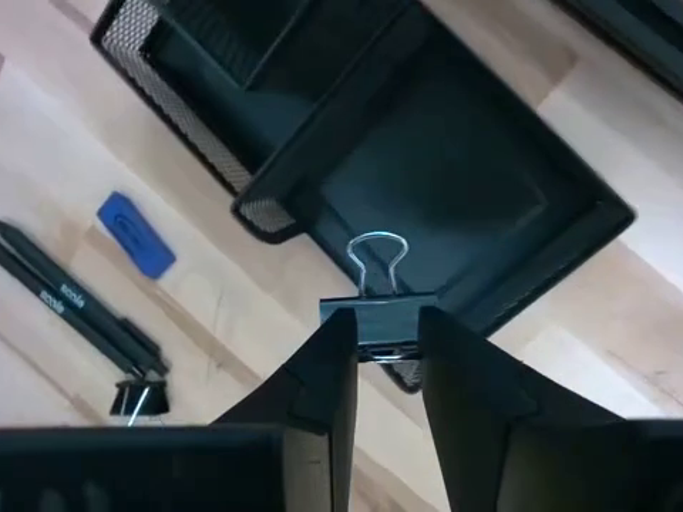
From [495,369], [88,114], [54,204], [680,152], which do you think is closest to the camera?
[495,369]

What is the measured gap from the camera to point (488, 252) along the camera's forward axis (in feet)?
0.66

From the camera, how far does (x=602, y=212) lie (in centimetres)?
16.9

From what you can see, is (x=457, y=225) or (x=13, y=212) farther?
(x=13, y=212)

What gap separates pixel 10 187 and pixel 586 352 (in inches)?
13.08

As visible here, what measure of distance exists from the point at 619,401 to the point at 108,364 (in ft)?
0.93

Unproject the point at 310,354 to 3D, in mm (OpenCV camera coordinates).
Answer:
(-5, 17, 80)

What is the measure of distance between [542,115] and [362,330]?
13.3 cm

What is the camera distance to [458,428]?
7.7 cm

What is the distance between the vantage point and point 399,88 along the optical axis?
0.20 meters

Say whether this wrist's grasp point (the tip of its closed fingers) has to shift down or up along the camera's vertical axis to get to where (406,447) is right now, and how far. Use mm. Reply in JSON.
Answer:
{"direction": "down", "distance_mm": 81}

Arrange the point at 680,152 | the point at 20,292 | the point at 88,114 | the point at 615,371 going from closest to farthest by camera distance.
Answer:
the point at 680,152, the point at 615,371, the point at 88,114, the point at 20,292

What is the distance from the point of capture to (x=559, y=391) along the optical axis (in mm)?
66

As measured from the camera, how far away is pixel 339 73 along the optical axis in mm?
204

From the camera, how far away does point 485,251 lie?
0.20 meters

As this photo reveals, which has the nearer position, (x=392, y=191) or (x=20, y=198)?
(x=392, y=191)

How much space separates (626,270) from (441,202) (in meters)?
0.08

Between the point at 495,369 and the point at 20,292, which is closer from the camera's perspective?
the point at 495,369

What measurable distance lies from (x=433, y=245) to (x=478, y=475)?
0.15 meters

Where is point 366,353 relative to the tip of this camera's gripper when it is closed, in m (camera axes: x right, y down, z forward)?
(-0.008, 0.004, 0.000)

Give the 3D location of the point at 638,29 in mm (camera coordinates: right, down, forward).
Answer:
(104, -79, 158)

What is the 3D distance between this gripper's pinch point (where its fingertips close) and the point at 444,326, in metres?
0.02

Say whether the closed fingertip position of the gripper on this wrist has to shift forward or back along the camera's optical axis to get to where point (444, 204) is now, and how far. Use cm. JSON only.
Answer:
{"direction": "forward", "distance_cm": 9.5}

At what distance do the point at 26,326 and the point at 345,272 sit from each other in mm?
228

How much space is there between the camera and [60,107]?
262 millimetres

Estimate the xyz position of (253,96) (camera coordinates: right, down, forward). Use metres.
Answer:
(-0.041, -0.076, 0.221)

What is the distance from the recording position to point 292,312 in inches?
9.59
